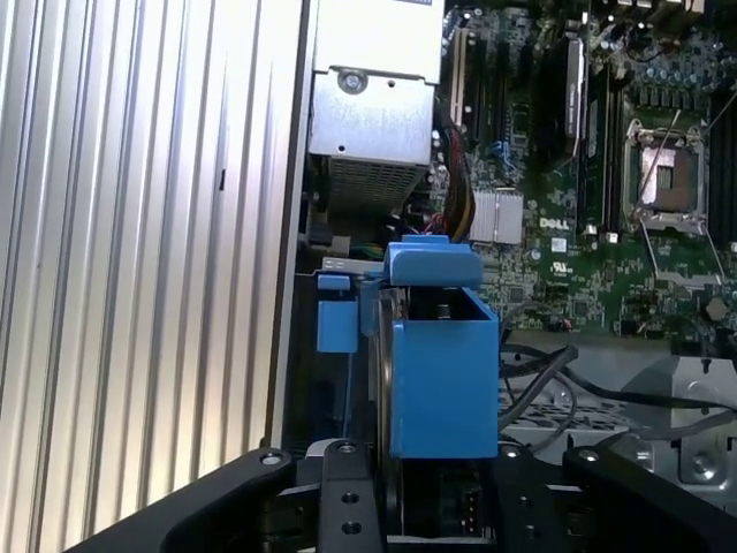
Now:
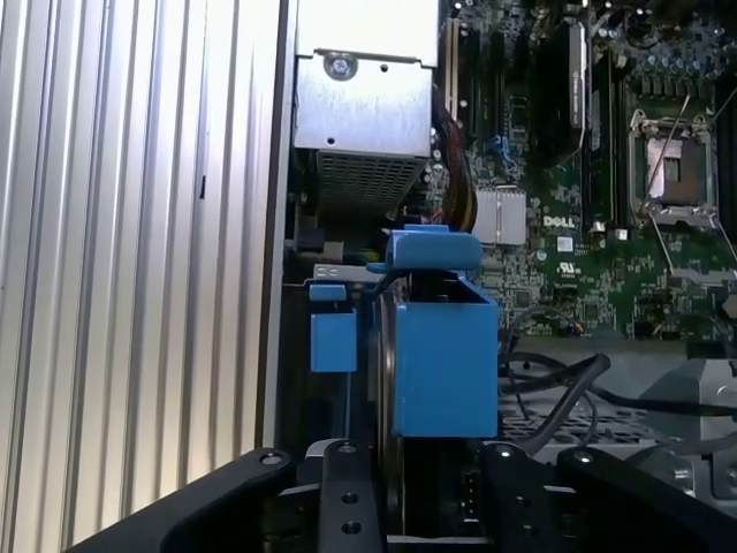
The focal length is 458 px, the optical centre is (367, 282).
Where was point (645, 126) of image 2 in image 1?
[641, 135]
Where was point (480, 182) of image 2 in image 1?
[481, 184]
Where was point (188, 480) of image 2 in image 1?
[201, 449]
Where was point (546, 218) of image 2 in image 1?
[542, 219]
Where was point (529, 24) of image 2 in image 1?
[534, 34]
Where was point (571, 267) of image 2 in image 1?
[564, 267]
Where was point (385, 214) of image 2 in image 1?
[390, 212]
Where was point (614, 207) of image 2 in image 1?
[606, 212]
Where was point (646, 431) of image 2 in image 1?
[623, 420]
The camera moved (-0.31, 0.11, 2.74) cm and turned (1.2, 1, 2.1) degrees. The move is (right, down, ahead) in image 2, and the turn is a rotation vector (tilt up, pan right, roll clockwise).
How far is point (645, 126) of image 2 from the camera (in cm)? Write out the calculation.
Same point in image 1: (641, 135)
Lens distortion: small
With the camera's turn undone = (641, 135) rotated by (-1.2, -1, -2.1) degrees = (623, 137)
Shift in x = 623 - 645 = -22 px
Pixels from centre = 623 - 367 = 256 px
Depth = (focal length * move right - pixels from centre * move ahead) / shift = (458 * (-0.31) - 256 * 2.74) / (-22) = (-141.98 - 701.44) / (-22) = -843.42 / (-22) = 38.3 cm
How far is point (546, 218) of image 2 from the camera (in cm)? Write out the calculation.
Same point in image 1: (542, 219)
Lens distortion: small
With the camera's turn undone = (542, 219) rotated by (-1.2, -1, -2.1) degrees = (530, 223)
Shift in x = 530 - 546 = -16 px
Pixels from centre = 530 - 367 = 163 px
Depth = (focal length * move right - pixels from centre * move ahead) / shift = (458 * (-0.31) - 163 * 2.74) / (-16) = (-141.98 - 446.62) / (-16) = -588.6 / (-16) = 36.8 cm
